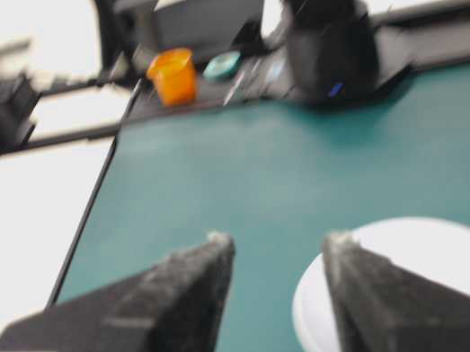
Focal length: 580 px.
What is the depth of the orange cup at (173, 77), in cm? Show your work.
Actual size ≈ 6.1 cm
Edges: (152, 81), (195, 73)
Size in pixels = √((195 − 152)² + (81 − 73)²) = 44 px
Depth = focal length × actual size / size in pixels = 580 × 6.1 / 44 = 80.4 cm
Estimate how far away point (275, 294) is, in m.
0.510
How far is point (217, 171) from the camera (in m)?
0.679
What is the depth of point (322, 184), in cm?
61.6
